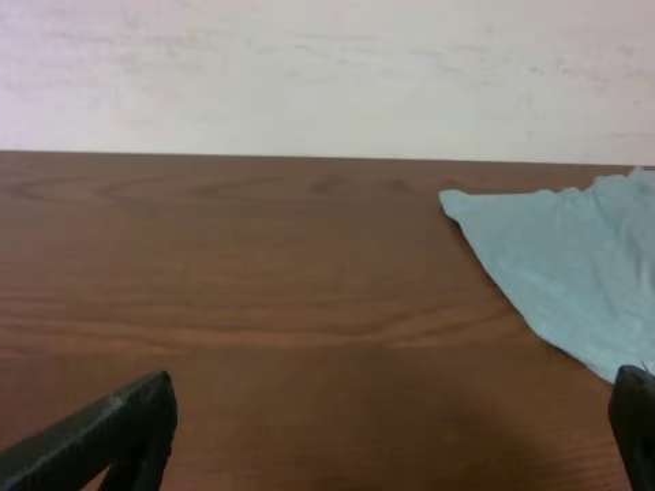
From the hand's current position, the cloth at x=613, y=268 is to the right.
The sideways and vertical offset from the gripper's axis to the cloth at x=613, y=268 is 21.5cm to the right and 12.7cm down.
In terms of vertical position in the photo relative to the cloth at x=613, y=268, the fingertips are further down.
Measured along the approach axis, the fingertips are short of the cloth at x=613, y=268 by 30.8cm.
